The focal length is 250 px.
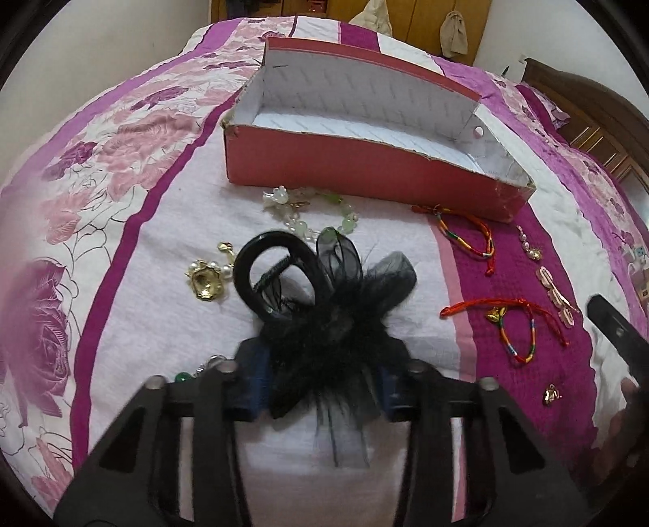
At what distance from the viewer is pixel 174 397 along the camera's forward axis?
0.064 metres

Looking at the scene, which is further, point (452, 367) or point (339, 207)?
point (339, 207)

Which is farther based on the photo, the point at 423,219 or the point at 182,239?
the point at 423,219

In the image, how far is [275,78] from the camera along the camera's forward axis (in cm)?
22.3

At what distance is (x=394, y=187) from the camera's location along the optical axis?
0.539 ft

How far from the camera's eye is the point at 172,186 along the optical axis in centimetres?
15.5

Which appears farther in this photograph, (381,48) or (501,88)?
(501,88)

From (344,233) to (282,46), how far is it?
219 mm

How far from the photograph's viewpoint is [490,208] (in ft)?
0.587

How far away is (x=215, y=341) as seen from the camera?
0.336 ft

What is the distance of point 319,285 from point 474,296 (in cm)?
10.5

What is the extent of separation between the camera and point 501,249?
0.168 m

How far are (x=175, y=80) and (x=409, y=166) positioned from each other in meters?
0.446

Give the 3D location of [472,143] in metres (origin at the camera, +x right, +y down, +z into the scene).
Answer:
(0.202, -0.152, 0.259)

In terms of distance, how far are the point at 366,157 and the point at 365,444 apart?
0.155 m

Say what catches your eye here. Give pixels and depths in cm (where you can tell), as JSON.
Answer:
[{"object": "green bead bracelet", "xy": [308, 213]}, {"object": "gold pearl brooch", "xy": [207, 278], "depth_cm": 11.9}, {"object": "black feathered hair clip", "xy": [325, 320], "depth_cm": 9.6}, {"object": "open red box", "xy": [365, 134]}]

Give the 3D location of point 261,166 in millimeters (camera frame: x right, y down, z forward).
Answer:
(-38, -59, 150)

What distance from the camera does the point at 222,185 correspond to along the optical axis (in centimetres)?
16.1
